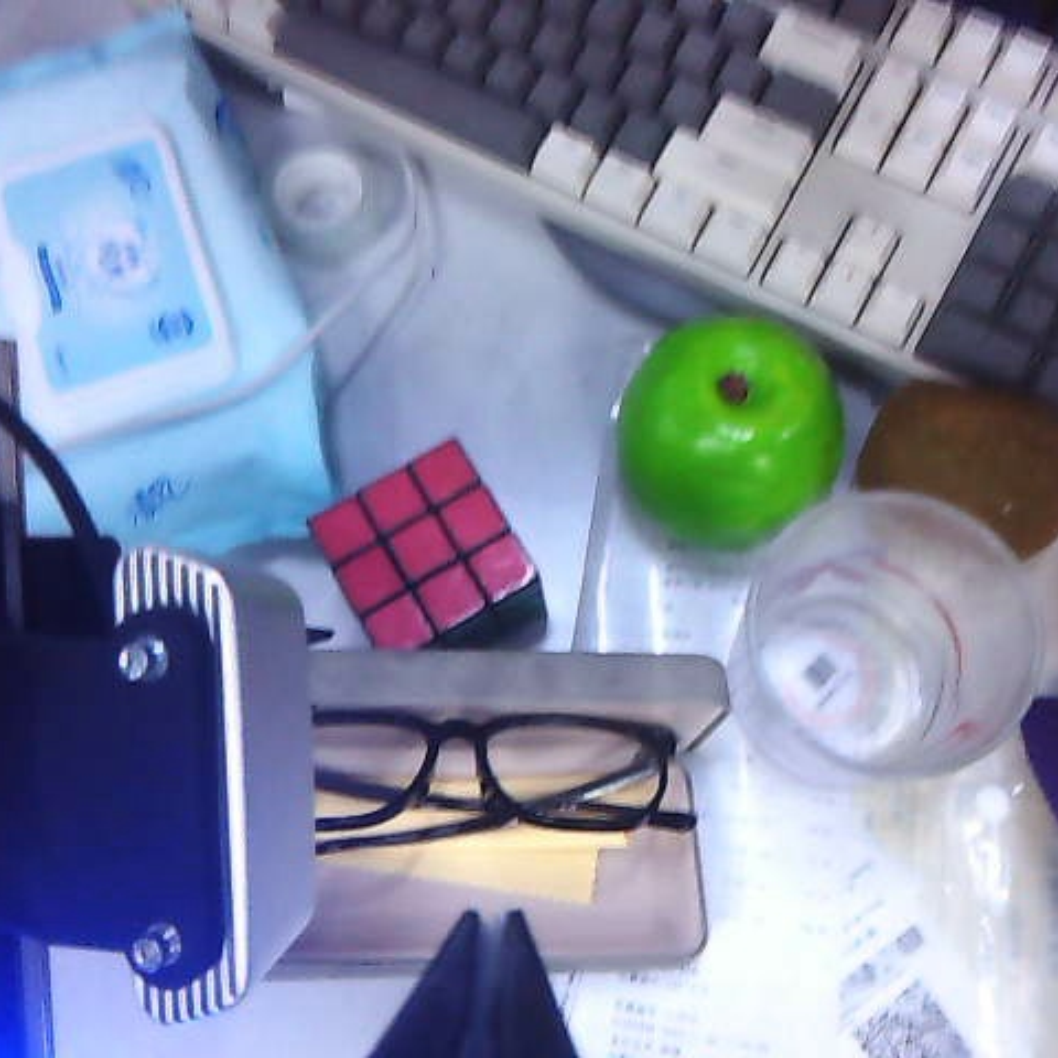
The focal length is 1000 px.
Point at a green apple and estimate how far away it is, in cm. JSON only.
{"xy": [730, 430], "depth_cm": 31.9}
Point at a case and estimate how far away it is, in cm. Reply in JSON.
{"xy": [638, 909], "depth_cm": 34.0}
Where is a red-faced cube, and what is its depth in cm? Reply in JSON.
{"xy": [428, 541], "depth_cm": 32.4}
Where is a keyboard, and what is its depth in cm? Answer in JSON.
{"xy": [792, 133], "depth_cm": 37.6}
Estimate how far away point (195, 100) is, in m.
0.39
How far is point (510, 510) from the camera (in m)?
0.39
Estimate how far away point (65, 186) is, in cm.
37.6
